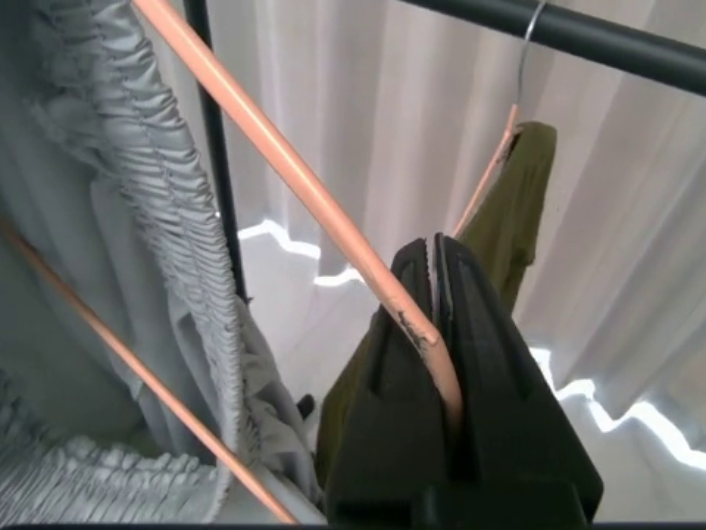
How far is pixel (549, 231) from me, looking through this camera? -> I'd say 1.12 m.
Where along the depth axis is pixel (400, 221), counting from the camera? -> It's 1.39 m away.
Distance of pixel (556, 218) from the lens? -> Looks like 1.09 m.
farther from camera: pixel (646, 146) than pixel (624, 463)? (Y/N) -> N
